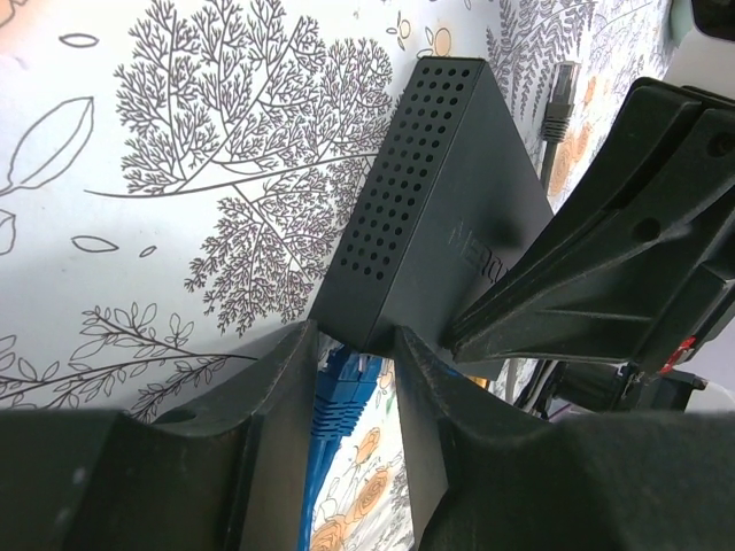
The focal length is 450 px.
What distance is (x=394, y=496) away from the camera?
10.42 inches

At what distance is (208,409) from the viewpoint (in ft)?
0.255

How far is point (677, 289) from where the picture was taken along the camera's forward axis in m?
0.168

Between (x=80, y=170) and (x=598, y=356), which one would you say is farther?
(x=598, y=356)

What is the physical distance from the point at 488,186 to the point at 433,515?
13.2 cm

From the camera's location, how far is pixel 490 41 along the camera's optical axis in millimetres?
187

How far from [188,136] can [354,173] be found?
2.33 inches

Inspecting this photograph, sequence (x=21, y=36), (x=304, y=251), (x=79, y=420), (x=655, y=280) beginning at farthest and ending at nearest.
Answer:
(x=655, y=280)
(x=304, y=251)
(x=21, y=36)
(x=79, y=420)

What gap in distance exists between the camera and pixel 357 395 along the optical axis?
16.2 cm

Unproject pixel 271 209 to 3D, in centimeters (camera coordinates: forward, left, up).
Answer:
(12.3, 2.4, 1.9)

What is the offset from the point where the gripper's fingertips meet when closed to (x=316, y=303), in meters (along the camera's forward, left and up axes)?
(0.000, 0.013, 0.010)

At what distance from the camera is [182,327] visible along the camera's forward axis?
0.113 meters

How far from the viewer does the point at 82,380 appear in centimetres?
9.7

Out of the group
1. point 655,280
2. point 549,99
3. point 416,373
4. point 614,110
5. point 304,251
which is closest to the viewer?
point 416,373

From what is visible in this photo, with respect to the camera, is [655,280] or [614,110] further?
[614,110]

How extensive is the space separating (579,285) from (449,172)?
0.231 ft

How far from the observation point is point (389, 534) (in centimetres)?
28.0

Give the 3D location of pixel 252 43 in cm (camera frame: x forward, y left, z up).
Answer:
(10.3, 2.5, 5.5)

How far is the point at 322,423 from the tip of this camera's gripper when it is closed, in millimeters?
32

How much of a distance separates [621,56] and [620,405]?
0.355m

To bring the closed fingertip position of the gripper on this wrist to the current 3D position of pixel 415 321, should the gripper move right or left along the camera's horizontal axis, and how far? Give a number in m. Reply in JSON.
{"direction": "right", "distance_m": 0.021}

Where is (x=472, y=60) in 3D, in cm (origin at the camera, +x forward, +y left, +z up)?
(14.5, -3.7, 7.1)

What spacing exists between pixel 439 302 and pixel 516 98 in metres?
0.122

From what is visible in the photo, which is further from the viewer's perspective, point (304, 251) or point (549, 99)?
point (549, 99)

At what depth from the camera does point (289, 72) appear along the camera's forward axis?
0.114 meters

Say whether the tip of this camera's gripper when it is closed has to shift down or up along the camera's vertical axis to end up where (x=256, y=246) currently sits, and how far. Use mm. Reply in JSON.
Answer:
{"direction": "up", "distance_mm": 27}

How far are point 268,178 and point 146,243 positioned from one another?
0.118ft
